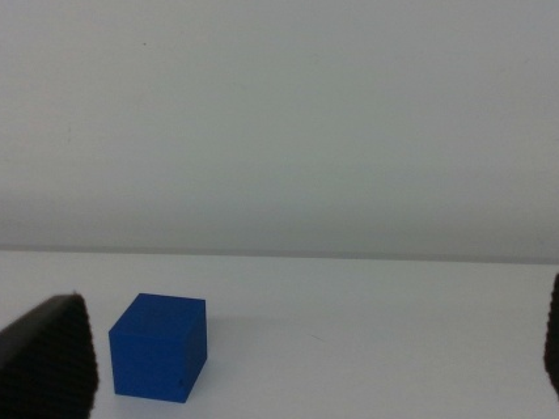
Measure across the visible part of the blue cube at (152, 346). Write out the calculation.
Actual span ≈ 6.9 cm
Edges: (110, 342), (205, 352)
Span in the image = √((205 - 110)² + (352 - 342)²) = 96 px
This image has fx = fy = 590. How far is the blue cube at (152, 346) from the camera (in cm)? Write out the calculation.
Distance = focal length · actual span / span in the image = 590 · 6.9 / 96 = 42.4 cm
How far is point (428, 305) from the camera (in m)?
0.530
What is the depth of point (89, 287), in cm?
54.5
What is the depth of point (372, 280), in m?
0.570
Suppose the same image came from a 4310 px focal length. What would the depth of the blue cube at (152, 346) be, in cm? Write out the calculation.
Distance = focal length · actual span / span in the image = 4310 · 6.9 / 96 = 309.8 cm
